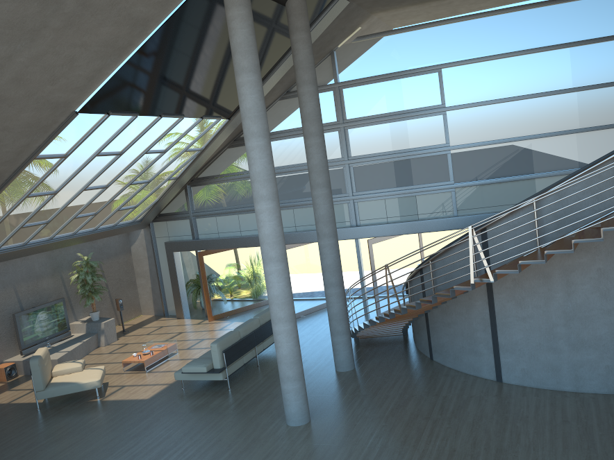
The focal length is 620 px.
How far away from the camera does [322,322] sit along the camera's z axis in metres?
15.3

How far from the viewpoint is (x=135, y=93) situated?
10.6m

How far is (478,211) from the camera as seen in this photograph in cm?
1422

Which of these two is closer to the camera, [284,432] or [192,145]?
[284,432]

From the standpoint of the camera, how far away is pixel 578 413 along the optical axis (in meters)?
8.42

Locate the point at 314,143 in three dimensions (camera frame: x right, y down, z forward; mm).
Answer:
(145, -1556, 11062)

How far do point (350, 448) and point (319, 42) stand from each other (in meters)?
8.97

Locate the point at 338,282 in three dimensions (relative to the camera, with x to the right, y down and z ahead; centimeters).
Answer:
(58, 96, 1134)

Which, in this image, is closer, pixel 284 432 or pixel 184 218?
pixel 284 432

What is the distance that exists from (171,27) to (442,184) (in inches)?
294

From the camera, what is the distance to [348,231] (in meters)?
15.0

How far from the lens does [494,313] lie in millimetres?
9772

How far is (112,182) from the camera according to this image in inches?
538

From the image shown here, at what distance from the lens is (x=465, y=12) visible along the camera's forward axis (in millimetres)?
15292

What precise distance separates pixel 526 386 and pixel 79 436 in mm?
7292

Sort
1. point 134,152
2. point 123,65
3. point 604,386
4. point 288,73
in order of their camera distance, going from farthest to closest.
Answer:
point 288,73, point 134,152, point 123,65, point 604,386

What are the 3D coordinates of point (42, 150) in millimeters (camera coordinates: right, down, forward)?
(-4397, -1325, 10347)

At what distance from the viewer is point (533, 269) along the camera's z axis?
9.20m

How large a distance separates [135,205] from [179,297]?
317 cm

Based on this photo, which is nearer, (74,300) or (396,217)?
(396,217)

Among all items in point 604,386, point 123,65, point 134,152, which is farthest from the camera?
point 134,152

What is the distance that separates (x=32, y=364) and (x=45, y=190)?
330 cm

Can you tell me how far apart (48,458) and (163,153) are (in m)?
6.91
